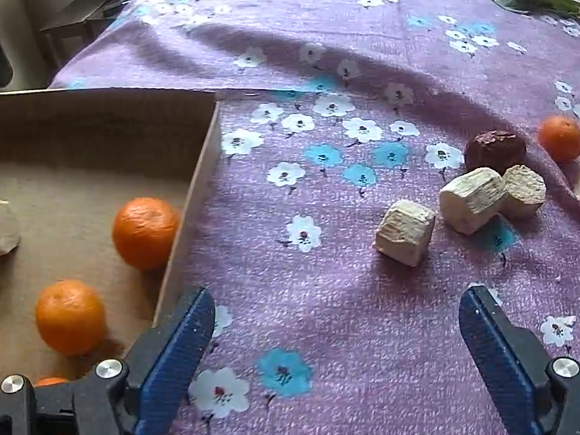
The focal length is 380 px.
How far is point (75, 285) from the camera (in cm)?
13.3
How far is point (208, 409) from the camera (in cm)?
13.4
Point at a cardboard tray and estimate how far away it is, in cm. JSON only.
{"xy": [66, 156], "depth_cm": 20.7}
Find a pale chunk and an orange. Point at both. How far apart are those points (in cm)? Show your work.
Pale chunk: pixel (404, 230), depth ≈ 16.8 cm
Orange: pixel (144, 228), depth ≈ 15.3 cm
Difference in the image plane ≈ 11.8 cm
Depth difference = 16.8 − 15.3 = 1.5 cm
Total distance = √(difference in the image plane² + depth difference²) = √(11.8² + 1.5²) = 11.9 cm
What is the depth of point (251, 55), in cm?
29.3
